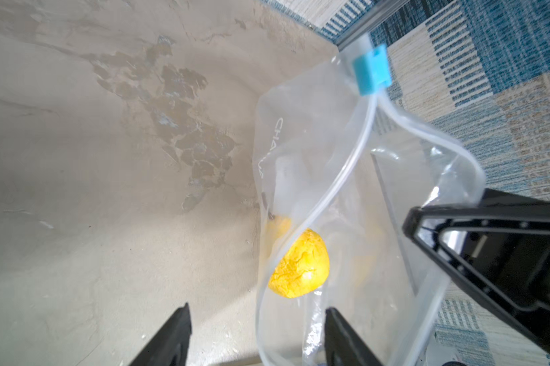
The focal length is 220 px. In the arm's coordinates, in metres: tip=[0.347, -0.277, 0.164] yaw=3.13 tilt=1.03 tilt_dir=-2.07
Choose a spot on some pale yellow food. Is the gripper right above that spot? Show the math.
Pale yellow food: at (301, 271)
Where the gripper would land: (154, 306)
Offset right in the picture ≈ 0.065 m
Offset up in the picture ≈ 0.024 m
Picture right, in the arm's axes = (cos(yaw), sin(yaw)) = (cos(3.13), sin(3.13)) = (-1.000, 0.012)
Picture up, in the arm's axes = (-sin(yaw), cos(yaw)) = (-0.012, -1.000)
Move = offset right × picture right + offset up × picture up = 0.065 × (-1.000, 0.012) + 0.024 × (-0.012, -1.000) = (-0.065, -0.023) m
Target = tip + move = (0.347, -0.277) + (-0.065, -0.023) = (0.282, -0.300) m
Distance to move = √((-0.065)² + (-0.023)²) = 0.069 m
Lined up (within 0.02 m)? 0.069 ≥ 0.02, so no
